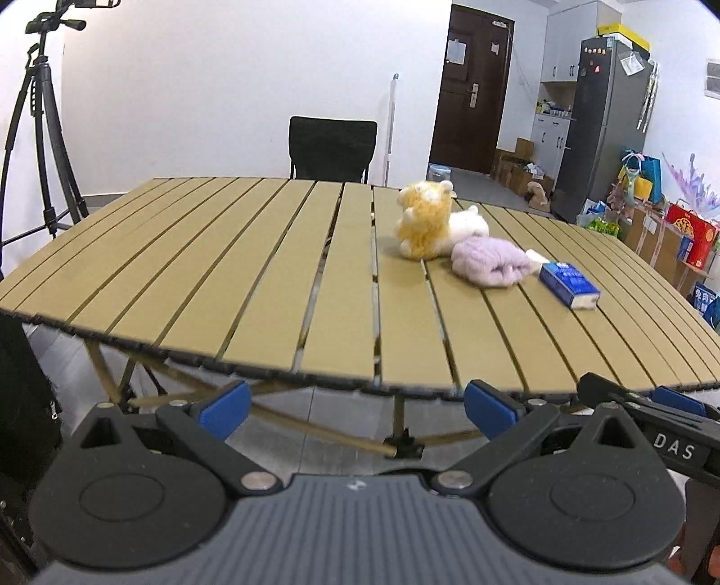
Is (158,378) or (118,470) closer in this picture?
(118,470)

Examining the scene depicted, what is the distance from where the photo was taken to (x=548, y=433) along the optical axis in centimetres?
7.9

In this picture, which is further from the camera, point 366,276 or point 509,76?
point 509,76

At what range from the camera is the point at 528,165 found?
10.989 feet

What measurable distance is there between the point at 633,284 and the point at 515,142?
405.5 cm

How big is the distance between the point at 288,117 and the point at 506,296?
172.0cm

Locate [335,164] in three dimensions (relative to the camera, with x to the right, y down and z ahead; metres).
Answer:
(-0.100, -0.571, 1.323)

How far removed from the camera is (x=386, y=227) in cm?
49.5

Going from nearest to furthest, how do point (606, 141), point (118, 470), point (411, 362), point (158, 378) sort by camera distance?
point (118, 470) → point (411, 362) → point (158, 378) → point (606, 141)

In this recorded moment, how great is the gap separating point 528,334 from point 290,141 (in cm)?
128.5

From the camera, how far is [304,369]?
23.9 centimetres

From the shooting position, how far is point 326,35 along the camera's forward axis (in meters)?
1.374

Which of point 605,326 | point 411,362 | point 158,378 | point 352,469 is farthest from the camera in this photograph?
point 158,378

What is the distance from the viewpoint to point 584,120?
2.122m

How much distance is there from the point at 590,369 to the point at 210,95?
6.860ft

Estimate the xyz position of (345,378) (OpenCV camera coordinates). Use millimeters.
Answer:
(-10, 56, 237)

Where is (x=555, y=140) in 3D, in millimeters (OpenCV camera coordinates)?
(2209, -1808, 3003)

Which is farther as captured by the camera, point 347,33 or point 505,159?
point 505,159

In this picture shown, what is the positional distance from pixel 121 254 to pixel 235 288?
19.7 centimetres

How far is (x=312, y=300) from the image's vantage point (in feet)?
1.046

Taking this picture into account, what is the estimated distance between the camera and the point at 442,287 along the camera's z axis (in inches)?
14.12

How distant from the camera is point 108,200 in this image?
186.5 cm

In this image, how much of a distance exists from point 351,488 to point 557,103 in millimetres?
4480
